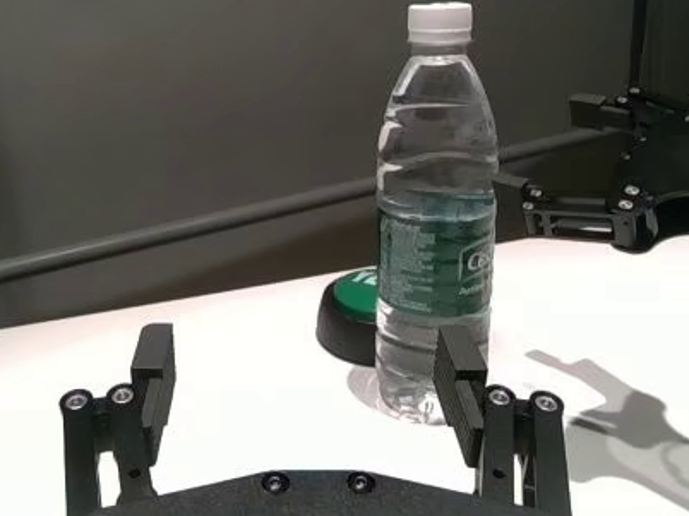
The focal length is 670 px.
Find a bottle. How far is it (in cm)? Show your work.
Position in the image: (437, 138)
Endpoints: (435, 422), (439, 4)
Span in pixels = sqrt((439 - 435)**2 + (422 - 4)**2) = 418 px
Real span ~ 22.2 cm
Distance from the camera = focal length * real span / span in pixels = 670 * 22.2 / 418 = 35.6 cm
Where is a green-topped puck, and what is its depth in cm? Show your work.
Position in the image: (347, 316)
Endpoints: (345, 360), (348, 274)
Span in pixels = sqrt((348 - 345)**2 + (360 - 274)**2) = 86 px
Real span ~ 5.9 cm
Distance from the camera = focal length * real span / span in pixels = 670 * 5.9 / 86 = 46.0 cm
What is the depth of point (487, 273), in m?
0.351
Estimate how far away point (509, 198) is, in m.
0.326
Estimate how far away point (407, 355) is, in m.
0.361
